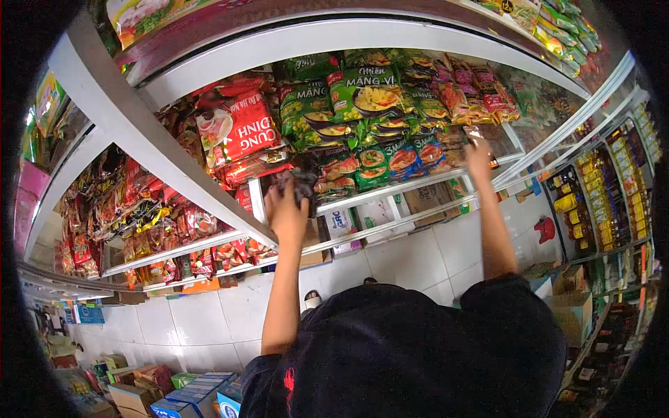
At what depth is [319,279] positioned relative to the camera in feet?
4.39

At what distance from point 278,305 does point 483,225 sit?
1.380ft

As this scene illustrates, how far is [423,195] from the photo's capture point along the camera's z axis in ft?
3.39

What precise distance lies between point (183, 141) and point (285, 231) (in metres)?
0.27

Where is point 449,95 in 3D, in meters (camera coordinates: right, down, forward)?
(0.277, -0.296, 0.441)

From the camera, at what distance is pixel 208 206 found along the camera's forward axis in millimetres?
212

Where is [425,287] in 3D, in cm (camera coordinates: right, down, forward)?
(54.2, 49.1, 124.5)

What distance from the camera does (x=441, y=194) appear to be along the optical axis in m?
1.05

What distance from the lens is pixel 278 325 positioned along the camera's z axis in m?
0.33

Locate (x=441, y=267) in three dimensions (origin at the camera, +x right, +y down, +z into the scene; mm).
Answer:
(658, 370, 1258)

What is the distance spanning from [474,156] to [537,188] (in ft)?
5.54

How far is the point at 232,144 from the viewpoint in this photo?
13.24 inches

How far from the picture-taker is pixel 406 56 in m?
0.37

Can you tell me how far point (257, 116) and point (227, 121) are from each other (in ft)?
0.20

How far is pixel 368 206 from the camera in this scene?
1.01 m

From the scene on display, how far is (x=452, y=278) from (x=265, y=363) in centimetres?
134.1

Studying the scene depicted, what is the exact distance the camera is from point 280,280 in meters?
0.36
